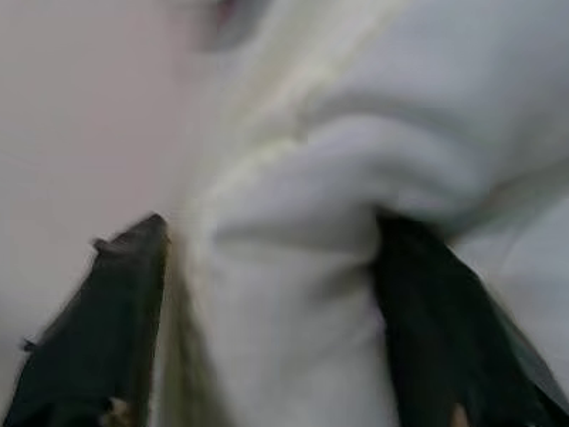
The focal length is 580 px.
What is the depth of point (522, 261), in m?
0.086
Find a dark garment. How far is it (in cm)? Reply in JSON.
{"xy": [77, 417], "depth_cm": 6.6}
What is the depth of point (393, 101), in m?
0.079
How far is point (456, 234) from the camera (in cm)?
9.0
